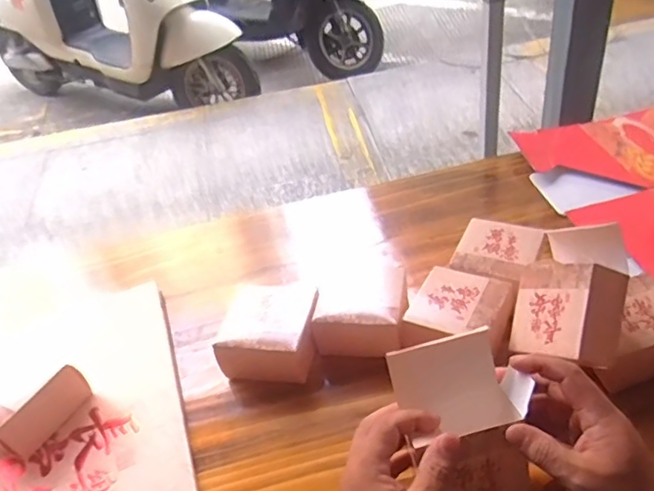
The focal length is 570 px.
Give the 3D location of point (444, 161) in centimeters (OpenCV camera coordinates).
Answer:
(50.1, -34.0, 242.4)

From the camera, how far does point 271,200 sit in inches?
91.57

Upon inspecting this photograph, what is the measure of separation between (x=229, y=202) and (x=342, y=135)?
0.642 m

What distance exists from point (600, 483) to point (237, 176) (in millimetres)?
2265

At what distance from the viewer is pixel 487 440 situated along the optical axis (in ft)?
1.299

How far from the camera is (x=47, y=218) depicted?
2518 millimetres

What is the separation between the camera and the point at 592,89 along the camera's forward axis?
46.84 inches

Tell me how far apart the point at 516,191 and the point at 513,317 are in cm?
29.1

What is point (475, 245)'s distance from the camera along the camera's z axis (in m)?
0.618

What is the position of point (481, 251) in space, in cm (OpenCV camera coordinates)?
(16.9, 0.8, 61.1)

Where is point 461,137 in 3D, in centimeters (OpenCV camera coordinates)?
(60.4, -46.5, 254.9)

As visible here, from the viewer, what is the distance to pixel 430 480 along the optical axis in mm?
366

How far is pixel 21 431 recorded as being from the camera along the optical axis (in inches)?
22.00

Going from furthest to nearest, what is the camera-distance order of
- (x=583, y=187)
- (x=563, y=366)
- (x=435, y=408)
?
(x=583, y=187) > (x=435, y=408) > (x=563, y=366)

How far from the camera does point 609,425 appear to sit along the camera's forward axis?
369 millimetres

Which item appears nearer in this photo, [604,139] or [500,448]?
[500,448]

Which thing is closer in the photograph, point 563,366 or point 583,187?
point 563,366

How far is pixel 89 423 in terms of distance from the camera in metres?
0.591

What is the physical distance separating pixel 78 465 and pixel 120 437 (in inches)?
1.70

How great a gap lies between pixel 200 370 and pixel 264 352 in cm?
10.7

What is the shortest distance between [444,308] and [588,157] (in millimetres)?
387

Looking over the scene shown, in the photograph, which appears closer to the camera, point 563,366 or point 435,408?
point 563,366

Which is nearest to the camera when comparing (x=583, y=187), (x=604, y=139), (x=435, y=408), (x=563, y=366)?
(x=563, y=366)
